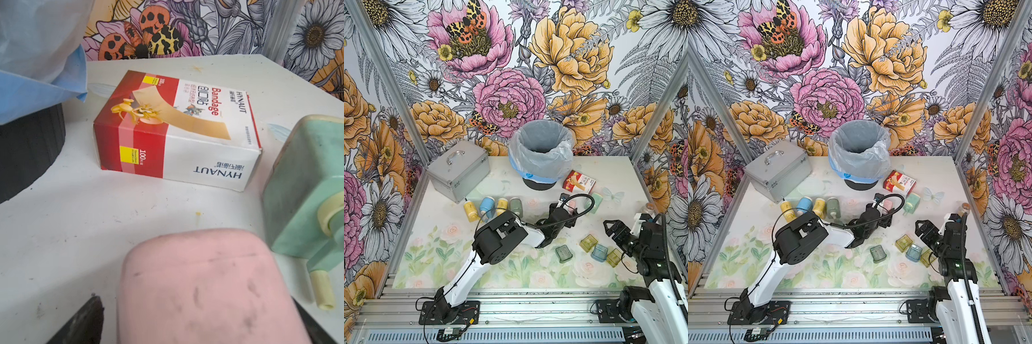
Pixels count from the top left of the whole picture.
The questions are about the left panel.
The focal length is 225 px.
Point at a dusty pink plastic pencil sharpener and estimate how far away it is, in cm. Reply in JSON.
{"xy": [209, 343], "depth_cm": 5.5}
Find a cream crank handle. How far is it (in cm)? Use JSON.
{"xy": [323, 291], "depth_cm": 13.7}
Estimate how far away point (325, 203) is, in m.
0.123
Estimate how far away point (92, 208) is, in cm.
17.2
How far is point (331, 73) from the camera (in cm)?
45.1
